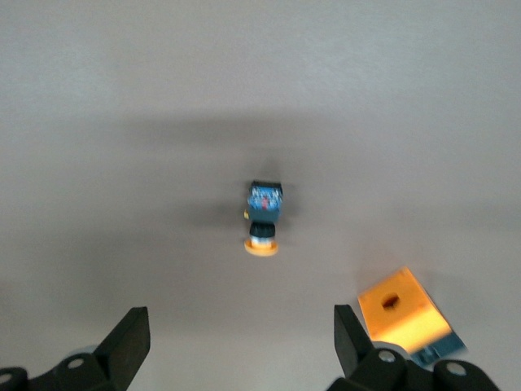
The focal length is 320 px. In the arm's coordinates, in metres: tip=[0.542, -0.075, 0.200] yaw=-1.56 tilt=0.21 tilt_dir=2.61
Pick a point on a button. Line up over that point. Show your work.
Button: pixel (263, 218)
Where the gripper would land: (268, 203)
Offset right in the picture ≈ -0.006 m
Offset up in the picture ≈ -0.017 m
Picture right, in the arm's axes = (cos(yaw), sin(yaw)) = (cos(-1.56), sin(-1.56)) = (0.011, -1.000)
Picture up, in the arm's axes = (-sin(yaw), cos(yaw)) = (1.000, 0.011)
Move = offset right × picture right + offset up × picture up = -0.006 × (0.011, -1.000) + (-0.017) × (1.000, 0.011) = (-0.017, 0.006) m
Goal = tip + move = (0.542, -0.075) + (-0.017, 0.006) = (0.525, -0.069) m
Length of the move = √((-0.017)² + 0.006²) = 0.018 m
Lined up already (within 0.02 m)? 0.018 < 0.02, so yes
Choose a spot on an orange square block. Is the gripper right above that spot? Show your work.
Orange square block: pixel (402, 309)
Where the gripper would land: (268, 203)
Offset right in the picture ≈ 0.142 m
Offset up in the picture ≈ -0.105 m
Picture right, in the arm's axes = (cos(yaw), sin(yaw)) = (cos(-1.56), sin(-1.56)) = (0.011, -1.000)
Picture up, in the arm's axes = (-sin(yaw), cos(yaw)) = (1.000, 0.011)
Move = offset right × picture right + offset up × picture up = 0.142 × (0.011, -1.000) + (-0.105) × (1.000, 0.011) = (-0.103, -0.143) m
Goal = tip + move = (0.542, -0.075) + (-0.103, -0.143) = (0.439, -0.218) m
Length of the move = √((-0.103)² + (-0.143)²) = 0.176 m
Lined up (within 0.02 m)? 0.176 ≥ 0.02, so no
